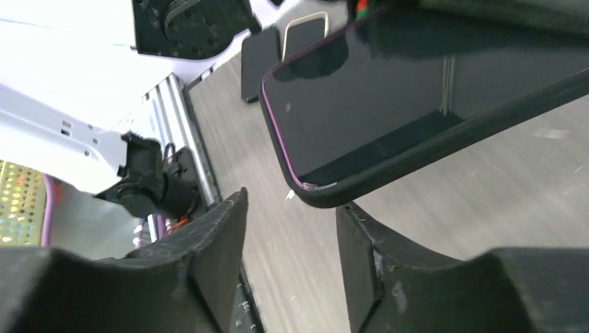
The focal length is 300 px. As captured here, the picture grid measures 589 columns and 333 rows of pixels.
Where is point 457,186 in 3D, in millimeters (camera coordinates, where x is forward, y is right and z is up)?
(320, 173, -21)

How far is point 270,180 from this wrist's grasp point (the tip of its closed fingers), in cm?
28.2

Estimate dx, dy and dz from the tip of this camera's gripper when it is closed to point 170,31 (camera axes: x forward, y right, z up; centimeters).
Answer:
(4.7, -8.0, 10.6)

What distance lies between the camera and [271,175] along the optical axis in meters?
0.432

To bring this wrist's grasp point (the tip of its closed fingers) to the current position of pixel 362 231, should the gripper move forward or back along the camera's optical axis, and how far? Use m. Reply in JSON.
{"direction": "back", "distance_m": 0.054}

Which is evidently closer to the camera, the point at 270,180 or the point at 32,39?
the point at 270,180

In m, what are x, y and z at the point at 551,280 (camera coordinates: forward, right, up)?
(0.032, 0.028, -0.012)

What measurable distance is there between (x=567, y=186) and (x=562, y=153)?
3.3cm

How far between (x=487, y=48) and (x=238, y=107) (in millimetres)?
452

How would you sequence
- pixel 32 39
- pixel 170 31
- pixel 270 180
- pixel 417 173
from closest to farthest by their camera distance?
pixel 170 31
pixel 417 173
pixel 270 180
pixel 32 39

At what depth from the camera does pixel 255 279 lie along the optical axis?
38.2cm

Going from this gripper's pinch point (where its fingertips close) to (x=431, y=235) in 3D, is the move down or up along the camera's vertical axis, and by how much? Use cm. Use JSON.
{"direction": "down", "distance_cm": 5.5}

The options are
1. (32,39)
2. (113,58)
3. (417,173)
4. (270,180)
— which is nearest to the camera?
(417,173)

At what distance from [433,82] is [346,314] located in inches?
11.46

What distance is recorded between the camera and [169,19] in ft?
0.622

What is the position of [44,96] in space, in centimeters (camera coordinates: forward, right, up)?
(56.4, -47.9, 13.4)

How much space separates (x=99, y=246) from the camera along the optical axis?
0.531m

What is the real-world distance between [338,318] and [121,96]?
60.7cm

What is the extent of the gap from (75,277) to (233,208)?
0.080m

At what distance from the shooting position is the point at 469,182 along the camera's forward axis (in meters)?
0.317

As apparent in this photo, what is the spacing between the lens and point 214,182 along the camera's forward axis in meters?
0.476

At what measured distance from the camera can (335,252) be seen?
1.151 ft

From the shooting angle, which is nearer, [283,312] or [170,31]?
[170,31]

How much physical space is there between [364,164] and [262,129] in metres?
0.392

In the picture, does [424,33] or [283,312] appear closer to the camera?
[424,33]

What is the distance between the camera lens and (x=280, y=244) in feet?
1.265

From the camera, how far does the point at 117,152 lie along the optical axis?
1.133 feet
